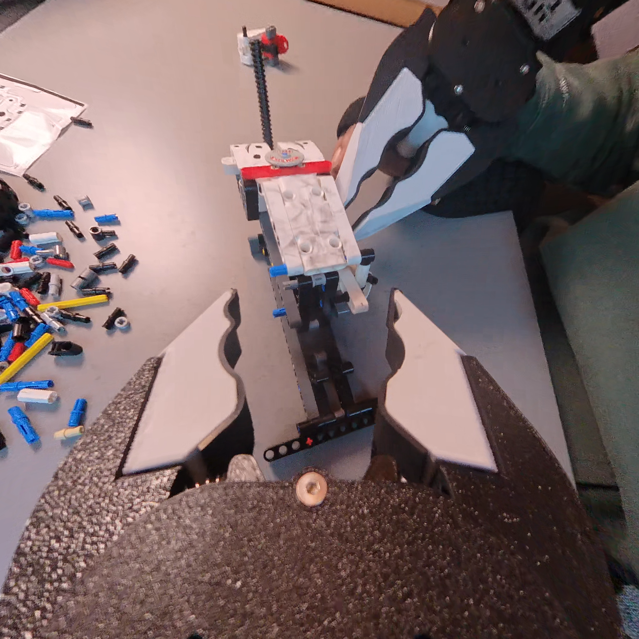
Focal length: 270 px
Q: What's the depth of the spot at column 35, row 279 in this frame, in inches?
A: The depth is 7.3 inches.
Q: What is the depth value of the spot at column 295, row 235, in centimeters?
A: The camera is 13.8 centimeters from the spot at column 295, row 235.
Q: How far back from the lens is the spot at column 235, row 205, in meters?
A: That's 0.244 meters.
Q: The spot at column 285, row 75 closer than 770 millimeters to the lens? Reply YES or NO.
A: YES
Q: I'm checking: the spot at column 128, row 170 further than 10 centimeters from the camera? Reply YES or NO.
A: YES
